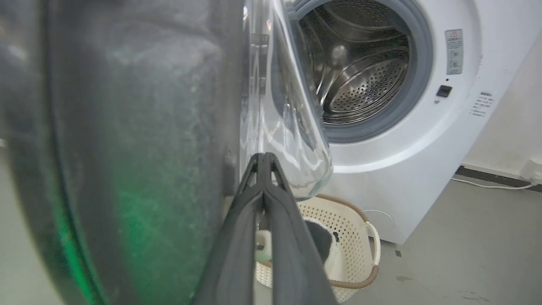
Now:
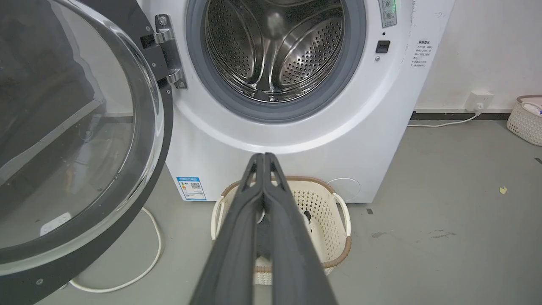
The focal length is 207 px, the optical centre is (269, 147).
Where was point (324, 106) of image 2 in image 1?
[375, 136]
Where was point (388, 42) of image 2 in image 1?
[449, 88]
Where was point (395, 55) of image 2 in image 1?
[455, 101]
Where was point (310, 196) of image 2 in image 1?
[341, 220]
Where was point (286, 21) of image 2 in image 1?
[349, 54]
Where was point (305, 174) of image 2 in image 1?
[340, 197]
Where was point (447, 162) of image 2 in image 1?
[491, 225]
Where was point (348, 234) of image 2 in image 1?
[375, 263]
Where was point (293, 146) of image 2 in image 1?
[335, 167]
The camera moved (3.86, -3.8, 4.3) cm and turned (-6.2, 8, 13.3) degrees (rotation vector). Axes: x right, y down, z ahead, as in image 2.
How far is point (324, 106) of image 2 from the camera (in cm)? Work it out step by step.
Same point in image 1: (375, 136)
Lens distortion: small
Without the rotation = (375, 136) rotated by (6.2, -8, -13.3) degrees = (335, 95)
Disparity in x = 335 − 324 = 11 px
Pixels from centre = 335 − 269 = 66 px
Depth = (focal length × move right − pixels from centre × move ahead) / disparity = (207 × 3.86 − 66 × 4.3) / 11 = (799.02 − 283.8) / 11 = 515.22 / 11 = 46.8 cm
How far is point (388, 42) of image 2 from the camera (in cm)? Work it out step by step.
Same point in image 1: (449, 88)
Lens distortion: too large to triangulate
Depth by eye ≈ 37.8 cm
